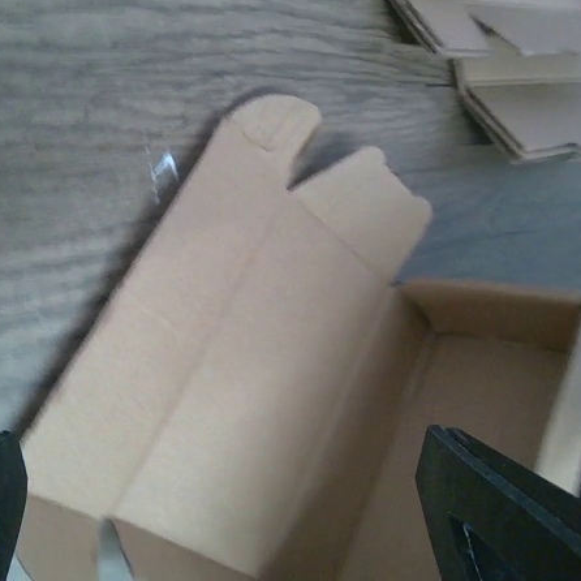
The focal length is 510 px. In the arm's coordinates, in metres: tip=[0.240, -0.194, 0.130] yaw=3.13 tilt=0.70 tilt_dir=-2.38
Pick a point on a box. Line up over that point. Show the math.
Box: at (241, 410)
Where the gripper would land: (59, 370)
Offset right in the picture ≈ 0.085 m
Offset up in the picture ≈ -0.026 m
Picture right, in the arm's axes = (cos(yaw), sin(yaw)) = (cos(3.13), sin(3.13)) = (-1.000, 0.012)
Picture up, in the arm's axes = (-sin(yaw), cos(yaw)) = (-0.012, -1.000)
Move = offset right × picture right + offset up × picture up = 0.085 × (-1.000, 0.012) + (-0.026) × (-0.012, -1.000) = (-0.085, 0.027) m
Goal = tip + move = (0.240, -0.194) + (-0.085, 0.027) = (0.155, -0.167) m
Length of the move = √((-0.085)² + 0.027²) = 0.089 m
Lined up already (within 0.02 m)? 0.089 ≥ 0.02, so no
